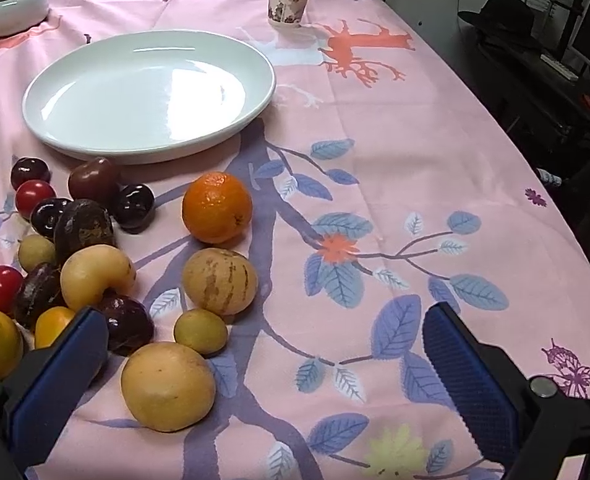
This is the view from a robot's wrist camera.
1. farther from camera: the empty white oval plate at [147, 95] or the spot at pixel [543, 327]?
The empty white oval plate at [147, 95]
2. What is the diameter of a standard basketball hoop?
About 46 cm (18 inches)
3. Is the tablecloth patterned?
Yes, it is.
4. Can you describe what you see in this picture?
An empty pale plate and a cluster of fruit- and potato-like items sit on a pink tablecloth with a leafy branch pattern, with two dark gripper fingers at the lower edges.
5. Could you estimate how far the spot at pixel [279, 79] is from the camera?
15.8 inches
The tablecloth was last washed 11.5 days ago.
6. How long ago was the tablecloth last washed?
11.5 days ago
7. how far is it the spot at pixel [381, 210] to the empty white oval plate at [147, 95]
10.1 inches
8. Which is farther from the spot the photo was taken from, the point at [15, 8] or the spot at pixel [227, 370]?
The point at [15, 8]
